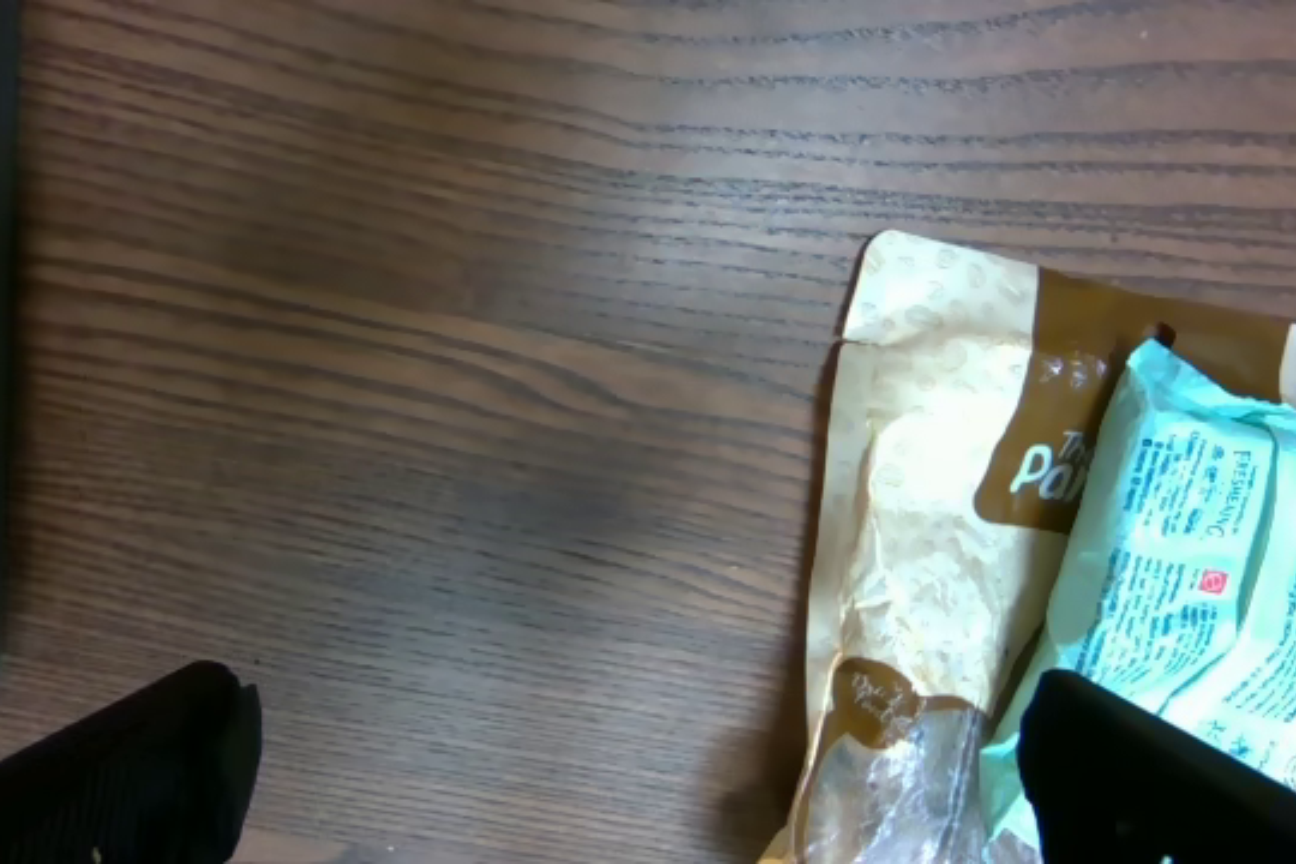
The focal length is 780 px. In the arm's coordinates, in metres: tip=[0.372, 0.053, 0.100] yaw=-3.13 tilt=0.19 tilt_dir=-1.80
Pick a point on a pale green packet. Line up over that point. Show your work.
Pale green packet: at (1218, 601)
Spot straight below the gripper: (596, 454)
Gap right in the picture ≈ 0.140 m
Gap up in the picture ≈ -0.023 m
Picture right, in the arm's axes = (cos(yaw), sin(yaw)) = (cos(-3.13), sin(-3.13)) = (-1.000, -0.012)
Picture up, in the arm's axes = (-sin(yaw), cos(yaw)) = (0.012, -1.000)
Move = gap right * picture right + gap up * picture up = 0.140 * (-1.000, -0.012) + (-0.023) * (0.012, -1.000) = (-0.140, 0.021) m
Target = tip + move = (0.372, 0.053) + (-0.140, 0.021) = (0.232, 0.074) m
Length of the move = sqrt((-0.140)^2 + 0.021^2) = 0.142 m
Lined up before the move (within 0.02 m)? 0.142 >= 0.02, so no
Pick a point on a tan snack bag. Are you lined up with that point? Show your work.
Tan snack bag: at (987, 346)
Spot straight below the gripper: (596, 454)
Gap right in the picture ≈ 0.093 m
Gap up in the picture ≈ 0.030 m
Picture right, in the arm's axes = (cos(yaw), sin(yaw)) = (cos(-3.13), sin(-3.13)) = (-1.000, -0.012)
Picture up, in the arm's axes = (-sin(yaw), cos(yaw)) = (0.012, -1.000)
Move = gap right * picture right + gap up * picture up = 0.093 * (-1.000, -0.012) + 0.030 * (0.012, -1.000) = (-0.093, -0.031) m
Target = tip + move = (0.372, 0.053) + (-0.093, -0.031) = (0.279, 0.022) m
Length of the move = sqrt((-0.093)^2 + (-0.031)^2) = 0.098 m
Lined up (within 0.02 m)? 0.098 >= 0.02, so no
